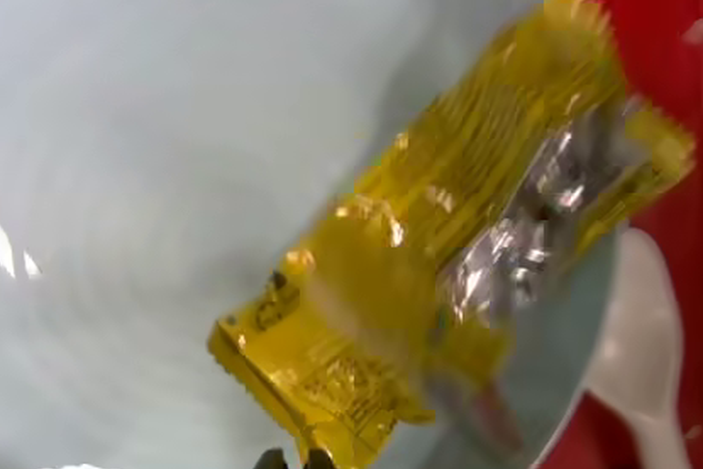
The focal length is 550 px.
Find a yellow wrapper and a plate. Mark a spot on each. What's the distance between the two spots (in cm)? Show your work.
Yellow wrapper: pixel (380, 325), depth ≈ 12.4 cm
Plate: pixel (60, 146), depth ≈ 12.6 cm
Gap in the image plane ≈ 8.4 cm
Depth gap = 12.6 − 12.4 = 0.2 cm
Total distance = √(gap in the image plane² + depth gap²) = √(8.4² + 0.2²) = 8.4 cm
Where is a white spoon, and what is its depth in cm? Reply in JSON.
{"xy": [632, 373], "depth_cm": 14.7}
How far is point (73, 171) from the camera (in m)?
0.13
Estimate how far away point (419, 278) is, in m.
0.12
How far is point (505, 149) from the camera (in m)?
0.12
